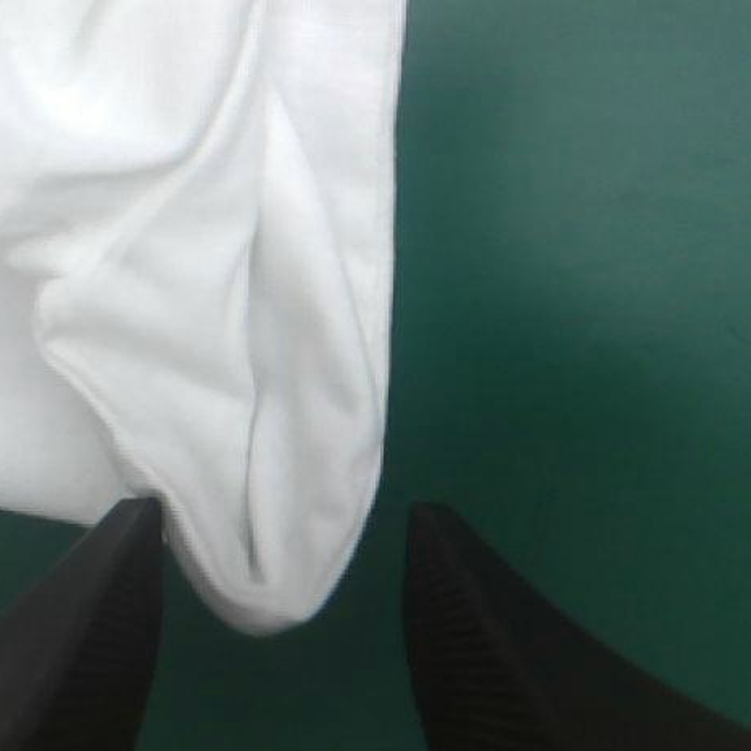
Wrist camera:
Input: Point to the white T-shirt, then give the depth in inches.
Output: [163, 242], 4.6 inches
